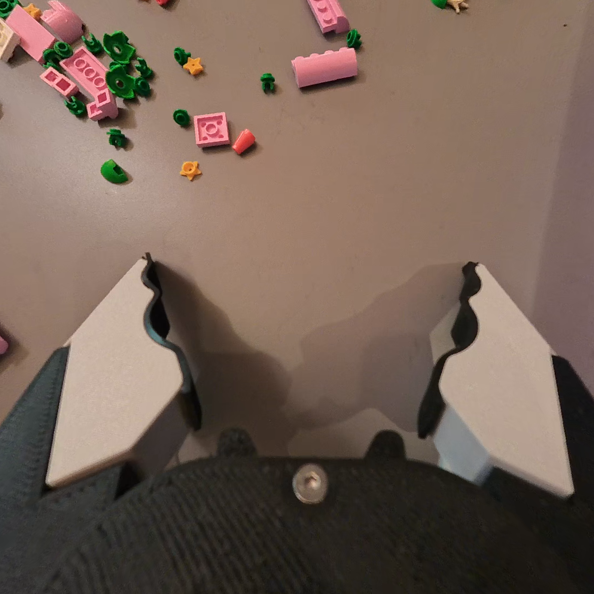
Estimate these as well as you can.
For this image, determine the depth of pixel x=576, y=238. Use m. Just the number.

0.137

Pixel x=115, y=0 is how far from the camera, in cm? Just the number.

16.4

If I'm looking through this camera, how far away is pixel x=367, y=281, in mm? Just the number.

141

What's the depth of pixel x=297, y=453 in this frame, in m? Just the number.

0.134

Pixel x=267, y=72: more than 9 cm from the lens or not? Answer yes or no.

Yes.

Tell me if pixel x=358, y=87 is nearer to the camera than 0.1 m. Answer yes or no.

No.

